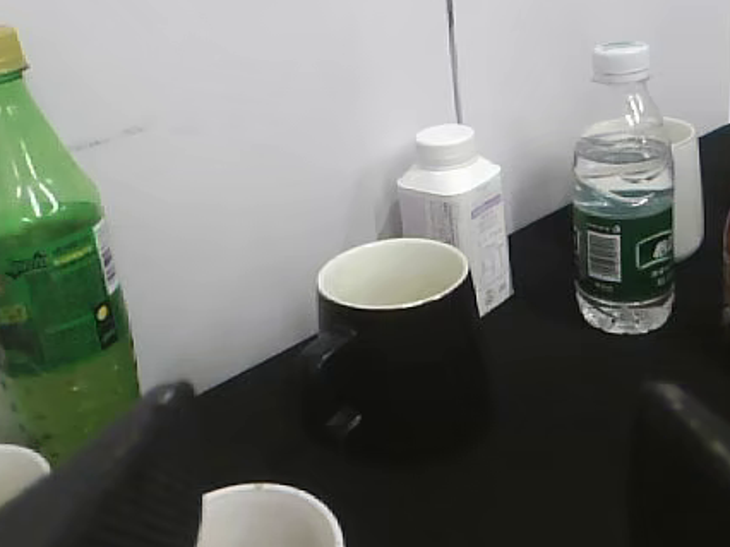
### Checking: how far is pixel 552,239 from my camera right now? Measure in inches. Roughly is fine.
Somewhere near 26 in.

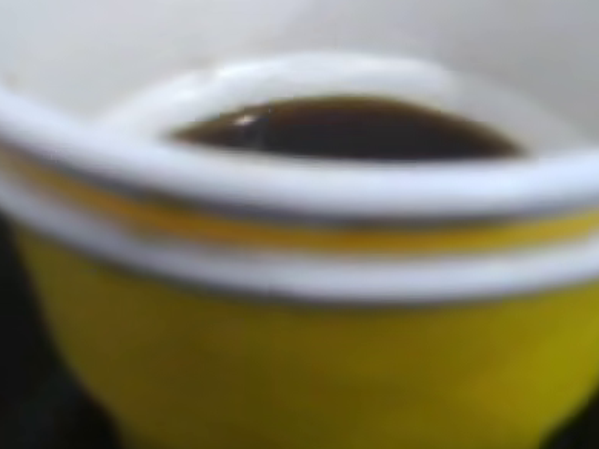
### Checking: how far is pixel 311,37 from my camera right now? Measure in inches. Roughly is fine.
Somewhere near 4 in.

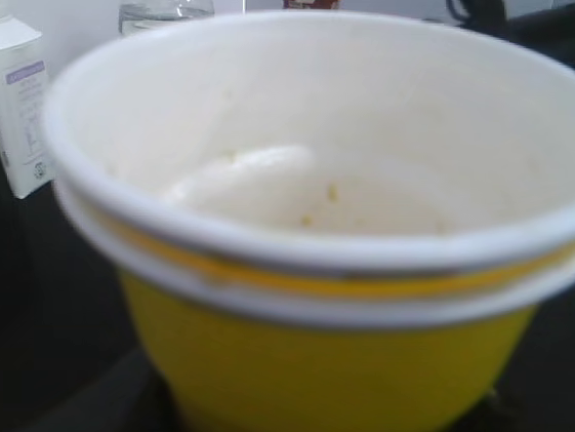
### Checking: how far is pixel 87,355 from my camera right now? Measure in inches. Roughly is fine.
Somewhere near 8 in.

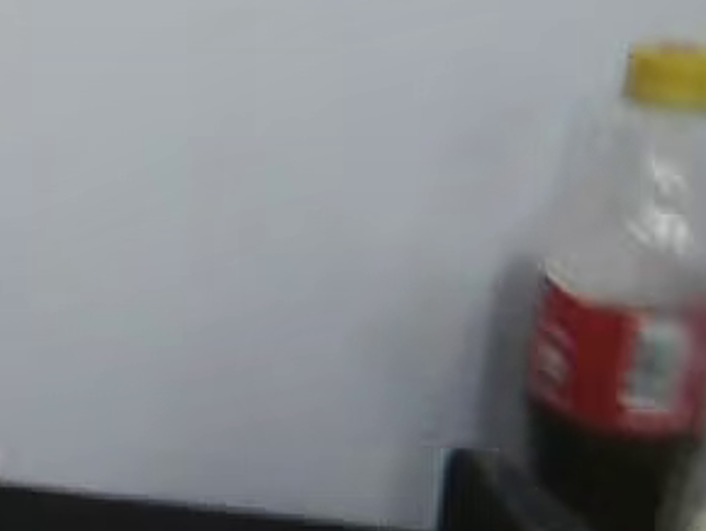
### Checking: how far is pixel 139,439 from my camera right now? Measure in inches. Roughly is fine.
Somewhere near 20 in.

